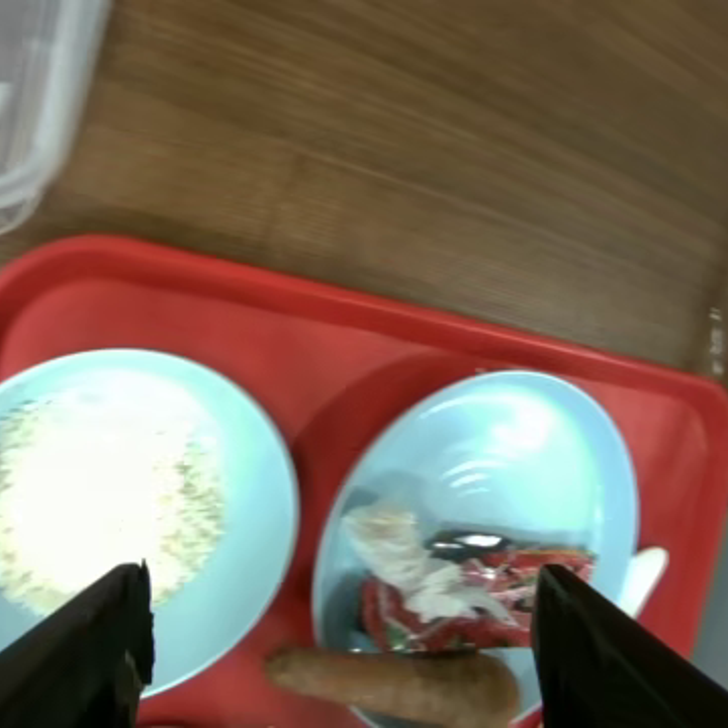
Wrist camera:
Q: Which sideways direction should the gripper take to line up with the red snack wrapper?
A: Right
Q: Quick check: is the carrot more than 600 millimetres away from the fingertips on the gripper, as the crow flies? Answer yes or no.
A: No
Q: Considering only the vertical axis of the image, is the carrot down or up from the red snack wrapper?
A: Down
